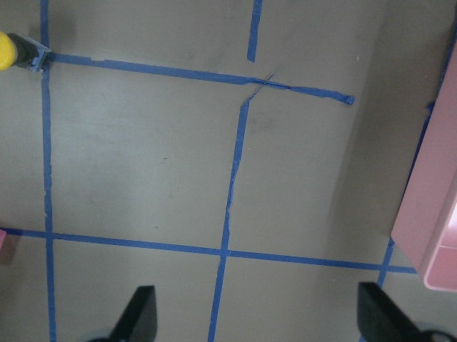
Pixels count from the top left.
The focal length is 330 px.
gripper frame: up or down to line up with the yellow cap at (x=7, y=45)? up
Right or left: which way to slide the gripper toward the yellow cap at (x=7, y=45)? left
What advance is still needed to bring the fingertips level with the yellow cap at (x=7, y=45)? 17.3 cm
